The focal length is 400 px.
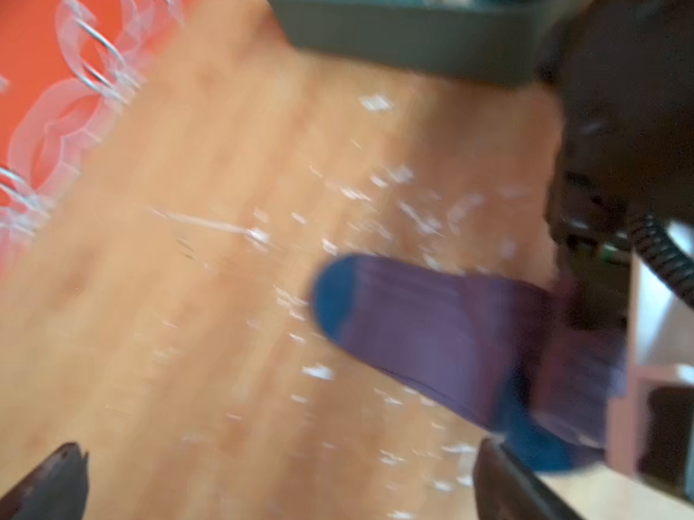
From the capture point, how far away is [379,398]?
30.1cm

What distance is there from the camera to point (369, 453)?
0.945 ft

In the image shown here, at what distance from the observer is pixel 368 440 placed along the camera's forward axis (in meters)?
0.291

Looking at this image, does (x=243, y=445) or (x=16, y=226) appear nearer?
(x=243, y=445)

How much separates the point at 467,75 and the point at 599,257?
0.246m

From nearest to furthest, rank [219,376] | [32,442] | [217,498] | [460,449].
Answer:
[460,449], [217,498], [219,376], [32,442]

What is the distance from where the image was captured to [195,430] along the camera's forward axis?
32.4 centimetres

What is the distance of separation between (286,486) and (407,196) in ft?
0.769

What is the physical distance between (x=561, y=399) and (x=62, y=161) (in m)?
0.651

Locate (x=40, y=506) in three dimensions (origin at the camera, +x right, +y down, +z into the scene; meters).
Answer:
(-0.060, 0.045, 0.071)

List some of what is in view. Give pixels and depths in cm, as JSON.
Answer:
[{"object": "green tray", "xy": [406, 32], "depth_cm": 36.6}, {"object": "sock", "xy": [435, 335], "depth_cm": 29.9}]

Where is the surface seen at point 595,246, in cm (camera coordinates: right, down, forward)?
(10.2, -0.6, 19.2)

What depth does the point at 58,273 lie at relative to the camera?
1.464 feet

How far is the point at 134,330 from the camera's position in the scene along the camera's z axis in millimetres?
382

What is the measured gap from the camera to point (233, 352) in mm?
343

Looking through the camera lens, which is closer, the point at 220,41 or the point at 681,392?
the point at 681,392

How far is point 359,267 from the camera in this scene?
342 millimetres

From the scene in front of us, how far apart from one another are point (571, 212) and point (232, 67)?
0.466 meters
